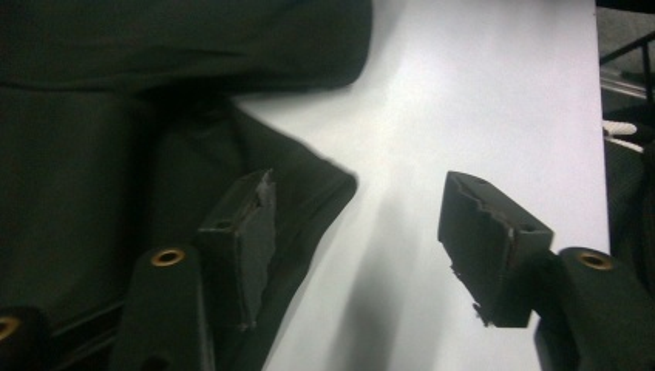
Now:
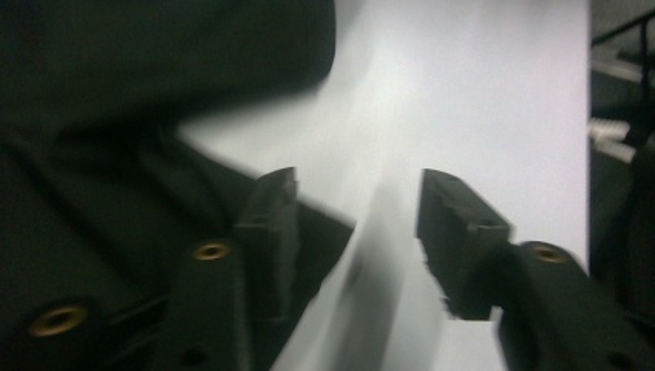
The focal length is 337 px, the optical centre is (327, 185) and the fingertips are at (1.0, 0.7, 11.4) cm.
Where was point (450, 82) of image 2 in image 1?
[472, 83]
